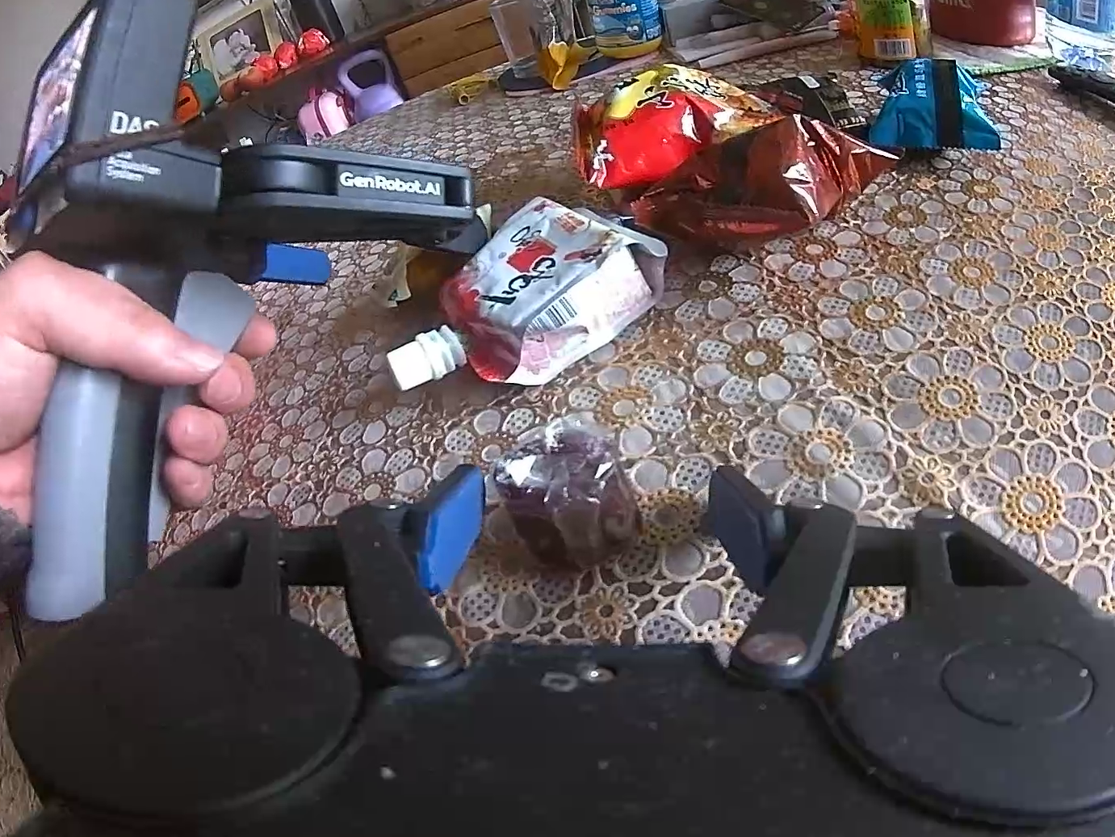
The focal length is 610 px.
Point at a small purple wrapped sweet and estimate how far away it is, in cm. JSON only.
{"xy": [567, 502], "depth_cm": 14.4}
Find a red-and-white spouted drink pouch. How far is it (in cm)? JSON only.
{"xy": [543, 296], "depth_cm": 20.8}
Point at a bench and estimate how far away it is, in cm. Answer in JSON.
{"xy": [975, 353], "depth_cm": 17.4}
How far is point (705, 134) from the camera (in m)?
0.257
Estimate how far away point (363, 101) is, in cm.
152.0
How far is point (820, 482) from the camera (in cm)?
16.0
